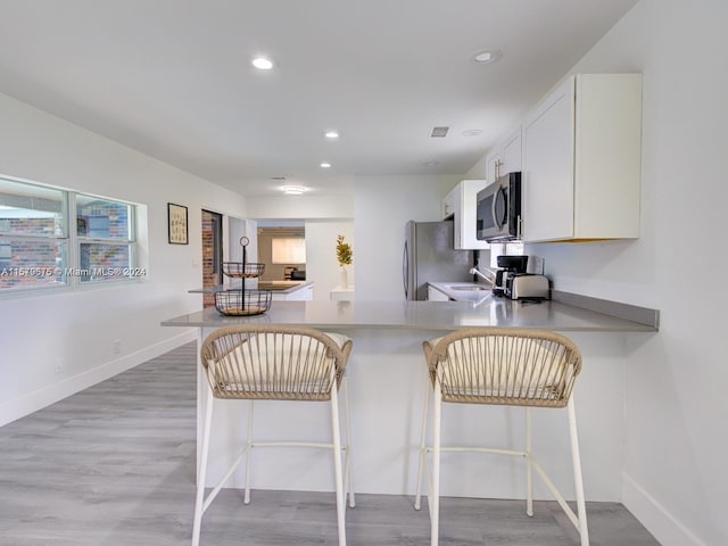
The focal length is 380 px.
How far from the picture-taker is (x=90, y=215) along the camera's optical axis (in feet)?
12.1

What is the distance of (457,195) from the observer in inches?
160

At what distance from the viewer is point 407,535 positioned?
165cm

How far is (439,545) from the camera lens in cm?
160

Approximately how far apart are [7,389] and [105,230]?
5.54 ft

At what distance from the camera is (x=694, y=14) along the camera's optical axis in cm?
140

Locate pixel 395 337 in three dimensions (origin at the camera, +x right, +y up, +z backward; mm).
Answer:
(154, -316, -1881)

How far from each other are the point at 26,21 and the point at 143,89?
0.72 m

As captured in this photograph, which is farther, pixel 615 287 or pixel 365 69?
pixel 365 69

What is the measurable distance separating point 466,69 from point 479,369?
1811 mm

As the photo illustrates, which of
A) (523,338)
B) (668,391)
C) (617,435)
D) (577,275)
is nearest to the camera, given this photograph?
(523,338)

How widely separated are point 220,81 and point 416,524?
268cm

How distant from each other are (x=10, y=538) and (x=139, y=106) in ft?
8.67

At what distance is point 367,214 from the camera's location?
539 cm

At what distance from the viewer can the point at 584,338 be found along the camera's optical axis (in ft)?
5.90

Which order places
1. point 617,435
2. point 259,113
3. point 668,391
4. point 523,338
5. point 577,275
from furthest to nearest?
1. point 259,113
2. point 577,275
3. point 617,435
4. point 668,391
5. point 523,338

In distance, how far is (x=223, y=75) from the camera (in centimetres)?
233

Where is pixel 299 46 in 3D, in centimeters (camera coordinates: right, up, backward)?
(-34, 120, -203)

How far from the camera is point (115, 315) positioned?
3.84m

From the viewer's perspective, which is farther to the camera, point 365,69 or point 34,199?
point 34,199

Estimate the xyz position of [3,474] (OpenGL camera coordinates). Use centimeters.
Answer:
(-198, -111, -211)

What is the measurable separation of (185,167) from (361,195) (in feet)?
7.48

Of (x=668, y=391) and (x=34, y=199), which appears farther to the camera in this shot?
(x=34, y=199)
